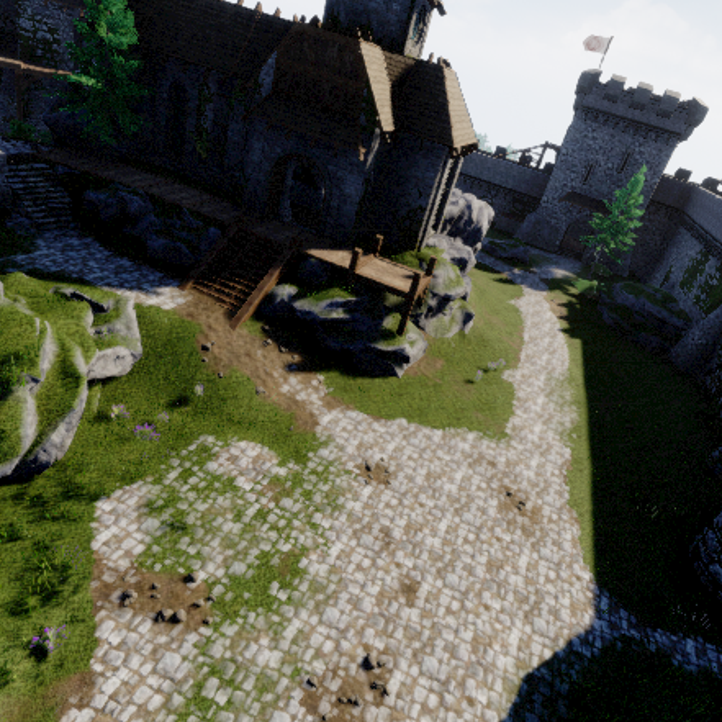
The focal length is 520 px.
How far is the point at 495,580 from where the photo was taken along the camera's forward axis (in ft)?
52.7

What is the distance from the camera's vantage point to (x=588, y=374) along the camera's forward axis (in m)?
30.8

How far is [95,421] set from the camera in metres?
17.7

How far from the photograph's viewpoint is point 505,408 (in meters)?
24.8

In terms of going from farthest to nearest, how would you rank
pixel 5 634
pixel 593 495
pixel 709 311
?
pixel 709 311, pixel 593 495, pixel 5 634

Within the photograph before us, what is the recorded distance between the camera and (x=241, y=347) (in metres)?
21.5

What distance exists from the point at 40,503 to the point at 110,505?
1727 mm

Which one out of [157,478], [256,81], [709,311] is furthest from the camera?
[709,311]

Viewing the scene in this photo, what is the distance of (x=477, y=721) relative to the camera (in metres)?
12.5

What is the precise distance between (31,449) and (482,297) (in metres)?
26.8

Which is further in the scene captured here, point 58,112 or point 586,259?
point 586,259

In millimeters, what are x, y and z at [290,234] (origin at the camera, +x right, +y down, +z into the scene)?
(-3431, -6292, 26044)

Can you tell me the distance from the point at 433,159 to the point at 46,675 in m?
24.5

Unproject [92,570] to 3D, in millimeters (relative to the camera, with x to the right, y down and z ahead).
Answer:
(-6597, 5163, 13457)

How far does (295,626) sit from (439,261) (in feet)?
64.8

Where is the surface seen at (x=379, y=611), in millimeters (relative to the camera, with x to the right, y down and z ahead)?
(525, 6720, 14298)

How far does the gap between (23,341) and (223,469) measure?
281 inches

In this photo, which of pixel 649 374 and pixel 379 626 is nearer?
pixel 379 626

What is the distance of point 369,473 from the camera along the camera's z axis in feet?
61.1

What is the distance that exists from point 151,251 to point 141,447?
35.2 ft

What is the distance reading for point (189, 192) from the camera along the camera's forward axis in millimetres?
27810

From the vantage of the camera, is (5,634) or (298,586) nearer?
(5,634)

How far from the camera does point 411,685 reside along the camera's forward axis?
12841 mm
